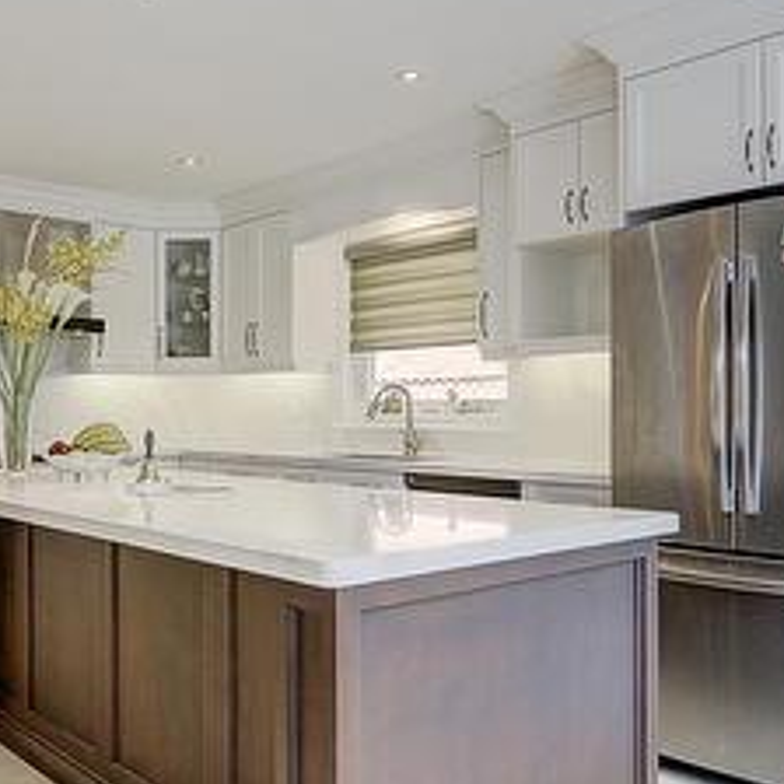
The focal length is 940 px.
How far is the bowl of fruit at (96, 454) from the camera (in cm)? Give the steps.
Opposite edges: (45, 453), (136, 453)
Physical size ≈ 29.1 cm
Size in pixels = 136 - 45 = 91 px
Distance from the camera = focal length · physical size / size in pixels = 940 · 29.1 / 91 = 300.6 cm
